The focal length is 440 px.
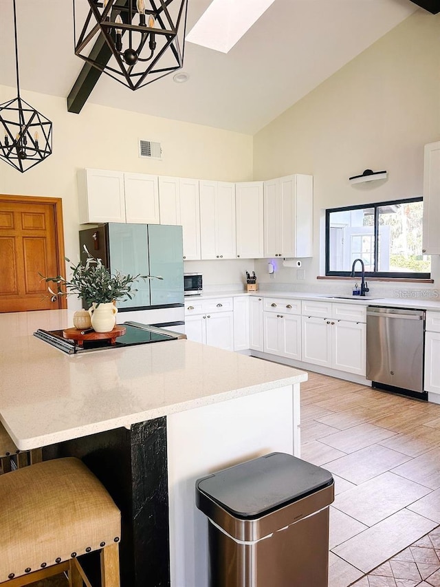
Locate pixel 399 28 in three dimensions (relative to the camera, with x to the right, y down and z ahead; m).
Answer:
(1.85, -2.72, 4.50)

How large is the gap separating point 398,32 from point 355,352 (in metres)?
3.34

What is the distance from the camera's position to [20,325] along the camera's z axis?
2.97m

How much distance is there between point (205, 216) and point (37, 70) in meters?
2.43

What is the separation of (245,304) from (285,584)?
4584 millimetres

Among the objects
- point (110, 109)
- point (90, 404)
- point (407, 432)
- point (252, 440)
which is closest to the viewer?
point (90, 404)

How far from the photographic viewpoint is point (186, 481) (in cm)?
142

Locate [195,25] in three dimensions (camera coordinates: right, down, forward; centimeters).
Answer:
(-24, -262, 429)

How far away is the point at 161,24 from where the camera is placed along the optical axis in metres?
1.30

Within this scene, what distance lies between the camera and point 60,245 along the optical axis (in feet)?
16.2

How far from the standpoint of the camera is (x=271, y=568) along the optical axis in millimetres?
1282

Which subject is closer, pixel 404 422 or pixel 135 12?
pixel 135 12

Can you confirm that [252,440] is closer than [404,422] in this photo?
Yes

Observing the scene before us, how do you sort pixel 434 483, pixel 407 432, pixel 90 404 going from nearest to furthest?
pixel 90 404
pixel 434 483
pixel 407 432

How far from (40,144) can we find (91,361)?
3552mm

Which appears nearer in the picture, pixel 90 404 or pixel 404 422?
pixel 90 404

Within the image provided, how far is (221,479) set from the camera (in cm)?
136

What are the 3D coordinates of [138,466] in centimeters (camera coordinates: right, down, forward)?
(-24, 50, 126)

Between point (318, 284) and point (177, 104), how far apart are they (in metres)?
2.86

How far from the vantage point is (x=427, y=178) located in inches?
157

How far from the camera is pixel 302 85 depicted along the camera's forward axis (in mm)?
5398

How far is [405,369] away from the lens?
4.08m

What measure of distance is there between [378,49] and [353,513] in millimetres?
4606
